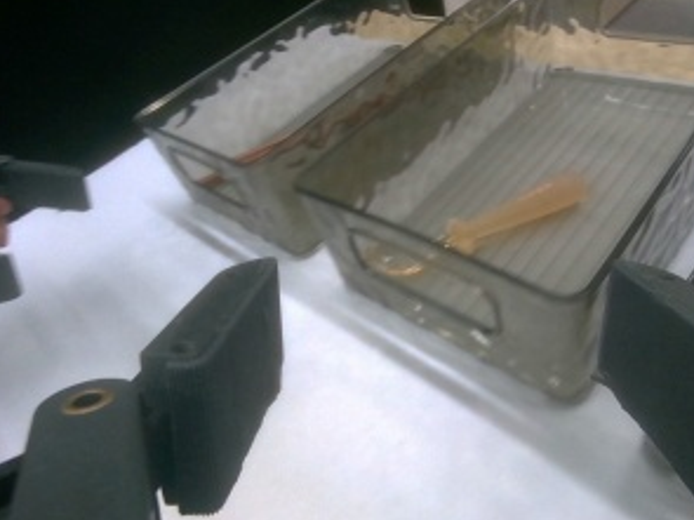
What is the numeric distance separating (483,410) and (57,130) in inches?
21.98

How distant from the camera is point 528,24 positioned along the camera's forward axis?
0.34 meters

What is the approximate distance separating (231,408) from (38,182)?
0.904 feet

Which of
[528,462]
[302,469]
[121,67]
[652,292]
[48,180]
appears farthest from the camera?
[121,67]

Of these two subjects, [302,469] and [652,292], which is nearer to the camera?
[652,292]

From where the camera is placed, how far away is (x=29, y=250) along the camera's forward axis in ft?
1.45

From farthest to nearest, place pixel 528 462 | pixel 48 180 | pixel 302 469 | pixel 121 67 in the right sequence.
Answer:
pixel 121 67 → pixel 48 180 → pixel 302 469 → pixel 528 462

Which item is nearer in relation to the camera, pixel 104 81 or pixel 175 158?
pixel 175 158

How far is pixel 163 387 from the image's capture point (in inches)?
2.64

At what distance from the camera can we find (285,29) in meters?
0.43

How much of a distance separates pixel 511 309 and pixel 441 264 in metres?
0.03

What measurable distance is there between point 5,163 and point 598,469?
32.7cm

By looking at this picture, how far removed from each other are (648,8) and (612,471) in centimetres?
29.9

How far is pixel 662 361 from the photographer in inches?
2.99

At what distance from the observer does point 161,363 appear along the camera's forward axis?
0.07m

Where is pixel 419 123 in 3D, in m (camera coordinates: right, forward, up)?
(0.044, 0.304, 0.082)

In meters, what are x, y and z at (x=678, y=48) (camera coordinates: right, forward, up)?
(0.222, 0.320, 0.142)

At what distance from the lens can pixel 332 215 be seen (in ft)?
0.79

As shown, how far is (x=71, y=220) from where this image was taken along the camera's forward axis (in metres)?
0.46

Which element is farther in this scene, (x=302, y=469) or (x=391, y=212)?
(x=391, y=212)

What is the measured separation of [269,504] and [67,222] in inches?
13.23

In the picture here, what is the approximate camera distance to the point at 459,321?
0.737 feet

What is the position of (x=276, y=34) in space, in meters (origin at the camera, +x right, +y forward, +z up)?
(-0.057, 0.424, 0.185)
